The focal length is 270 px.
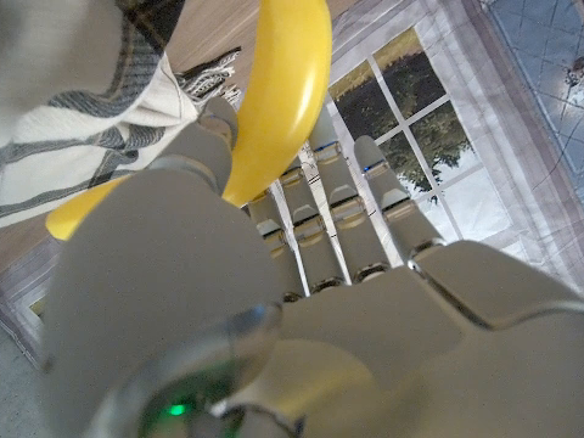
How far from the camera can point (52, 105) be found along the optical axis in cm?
17.2

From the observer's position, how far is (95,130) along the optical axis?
0.216 m

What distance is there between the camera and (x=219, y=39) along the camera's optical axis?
1.111 ft

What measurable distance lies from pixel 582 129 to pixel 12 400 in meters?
1.390

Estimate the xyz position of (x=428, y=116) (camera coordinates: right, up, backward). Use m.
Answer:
(0.239, 0.164, -0.470)

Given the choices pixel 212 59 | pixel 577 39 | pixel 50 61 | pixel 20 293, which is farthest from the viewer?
pixel 20 293

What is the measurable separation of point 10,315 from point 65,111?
2.830 feet

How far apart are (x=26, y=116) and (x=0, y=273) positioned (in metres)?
0.791

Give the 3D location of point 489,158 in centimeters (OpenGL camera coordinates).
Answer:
(34.0, 9.5, -46.1)

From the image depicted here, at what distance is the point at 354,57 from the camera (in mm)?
481

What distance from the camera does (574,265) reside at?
1.512ft

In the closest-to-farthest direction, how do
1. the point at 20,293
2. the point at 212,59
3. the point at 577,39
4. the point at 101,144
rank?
the point at 101,144 < the point at 212,59 < the point at 577,39 < the point at 20,293

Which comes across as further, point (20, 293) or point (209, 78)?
point (20, 293)

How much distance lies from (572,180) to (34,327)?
1223mm

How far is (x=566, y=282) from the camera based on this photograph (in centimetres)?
46.7

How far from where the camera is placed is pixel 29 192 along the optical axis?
1.305 ft

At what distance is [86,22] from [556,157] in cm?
61.9

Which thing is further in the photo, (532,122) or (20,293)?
(20,293)

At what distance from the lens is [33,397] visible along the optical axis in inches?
30.59

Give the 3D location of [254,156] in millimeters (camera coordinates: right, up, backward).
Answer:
(-16, 26, -122)

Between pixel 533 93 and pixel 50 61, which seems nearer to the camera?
pixel 50 61

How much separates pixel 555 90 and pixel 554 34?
0.259 ft

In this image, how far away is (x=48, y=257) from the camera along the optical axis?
0.674 m
